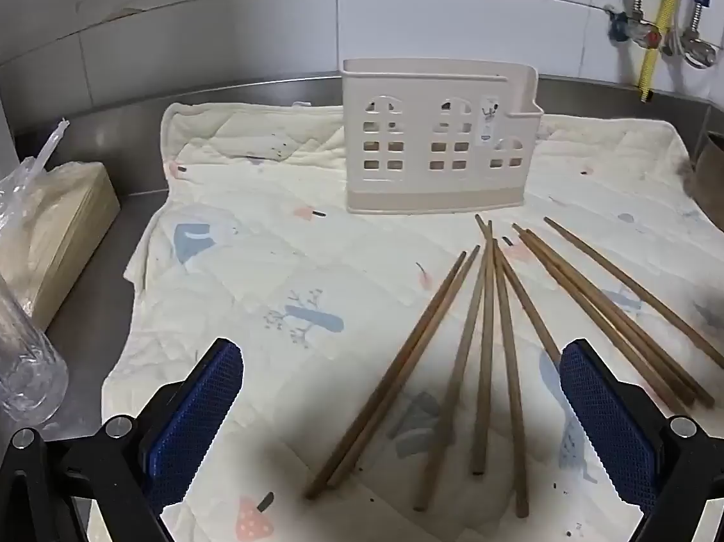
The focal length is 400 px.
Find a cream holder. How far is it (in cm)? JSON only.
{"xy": [436, 139], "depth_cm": 35.0}
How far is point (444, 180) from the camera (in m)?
0.38
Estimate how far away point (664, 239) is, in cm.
37.4
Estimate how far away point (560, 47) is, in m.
0.46
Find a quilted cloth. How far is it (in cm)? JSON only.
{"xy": [270, 267], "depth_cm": 32.1}
